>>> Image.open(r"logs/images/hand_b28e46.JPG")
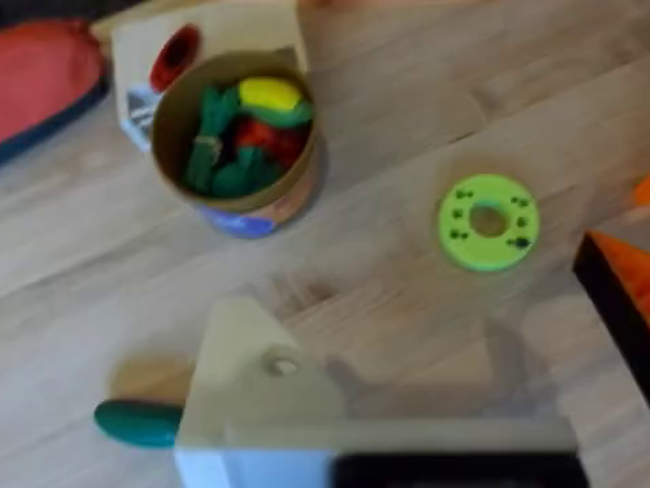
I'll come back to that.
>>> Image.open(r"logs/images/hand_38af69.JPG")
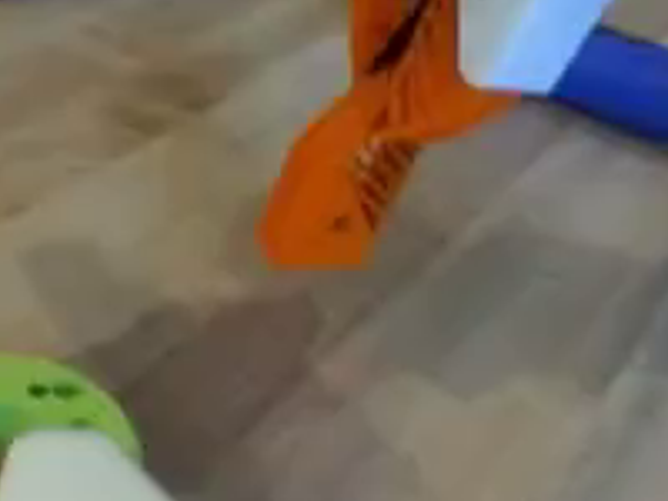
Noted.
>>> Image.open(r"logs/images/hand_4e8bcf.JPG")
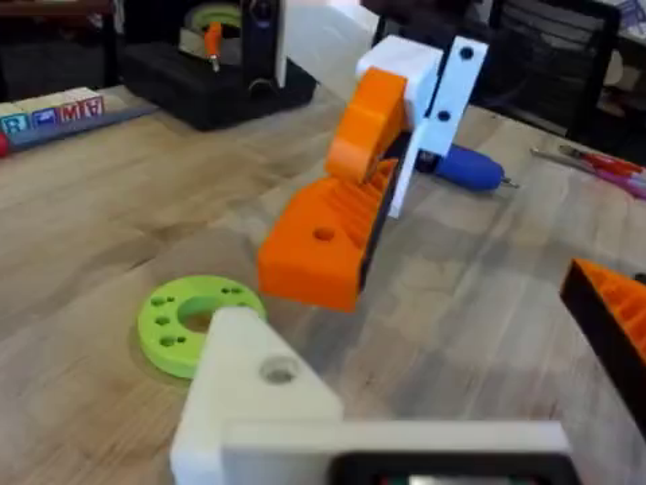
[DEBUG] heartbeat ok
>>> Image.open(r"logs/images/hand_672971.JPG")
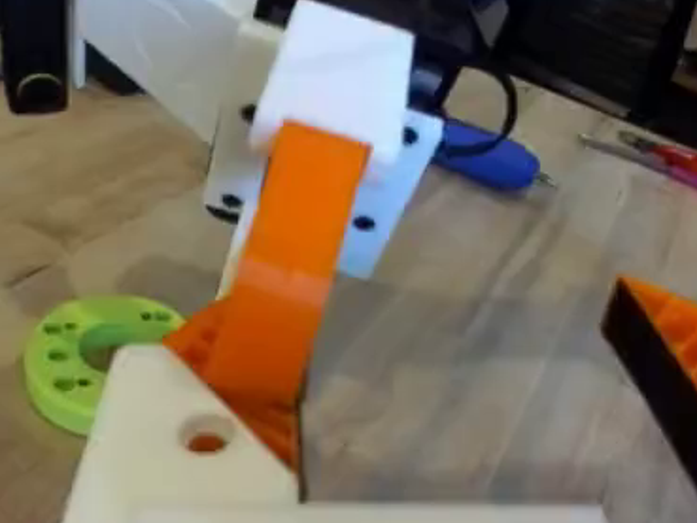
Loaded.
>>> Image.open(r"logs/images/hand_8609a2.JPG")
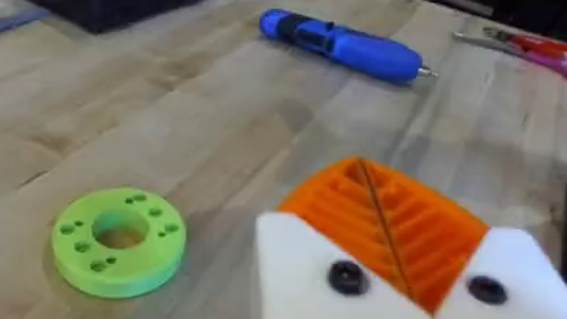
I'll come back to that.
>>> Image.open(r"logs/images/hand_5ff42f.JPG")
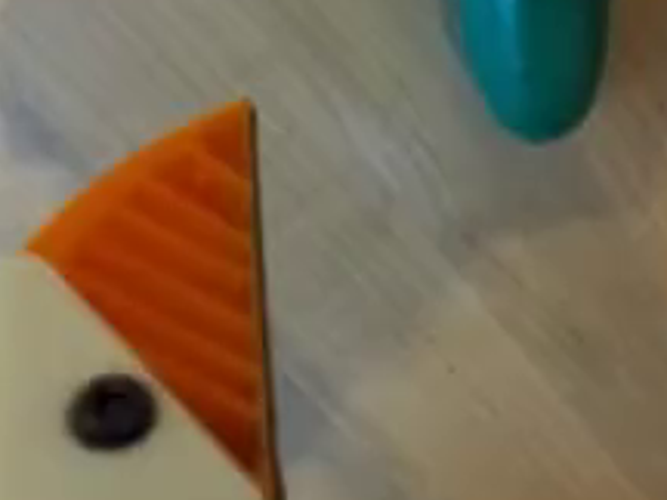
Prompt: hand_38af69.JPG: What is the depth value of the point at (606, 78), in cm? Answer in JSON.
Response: {"answer_cm": 62.4}

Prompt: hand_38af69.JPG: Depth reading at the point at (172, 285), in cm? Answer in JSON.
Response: {"answer_cm": 46.1}

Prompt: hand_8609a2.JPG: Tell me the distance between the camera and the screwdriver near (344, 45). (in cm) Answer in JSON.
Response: {"answer_cm": 63.3}

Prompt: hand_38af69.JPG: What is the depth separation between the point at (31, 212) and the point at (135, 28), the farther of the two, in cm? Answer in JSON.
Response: {"answer_cm": 15.2}

